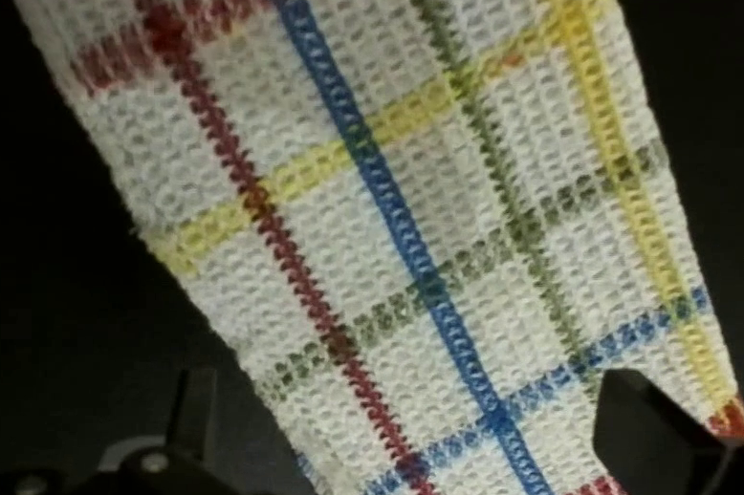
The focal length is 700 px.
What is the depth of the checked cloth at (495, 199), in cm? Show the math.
Physical size ≈ 12.6 cm
Endpoints: (189, 296), (663, 147)
Apparent size = √((663 - 189)² + (296 - 147)²) = 497 px
Depth = focal length · physical size / apparent size = 700 · 12.6 / 497 = 17.7 cm
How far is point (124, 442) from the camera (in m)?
0.184
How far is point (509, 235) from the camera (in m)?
0.186
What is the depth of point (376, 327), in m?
0.187
